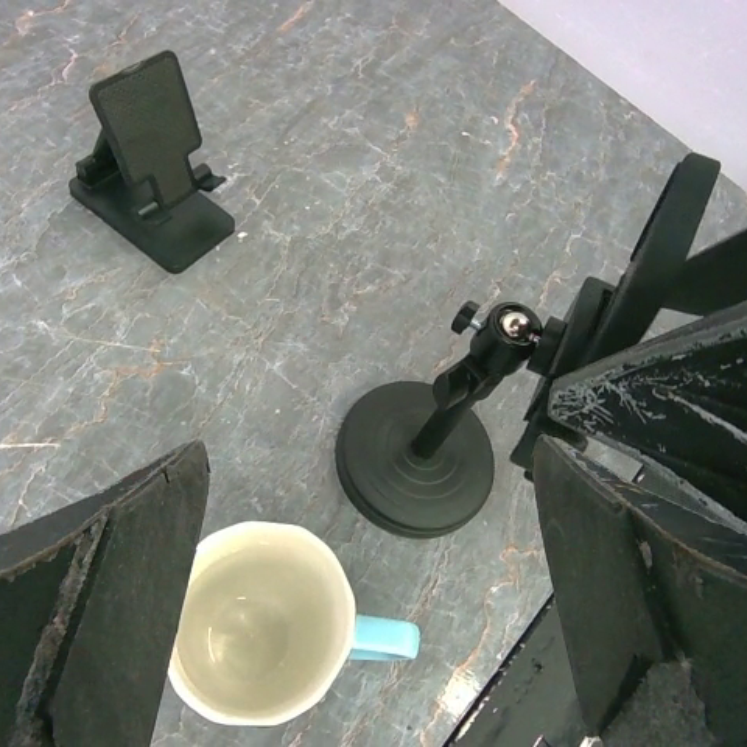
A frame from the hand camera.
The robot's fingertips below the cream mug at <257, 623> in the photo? no
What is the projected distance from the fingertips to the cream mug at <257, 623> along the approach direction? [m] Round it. approximately 0.02 metres
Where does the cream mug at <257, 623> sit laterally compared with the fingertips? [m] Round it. left: 0.06 metres
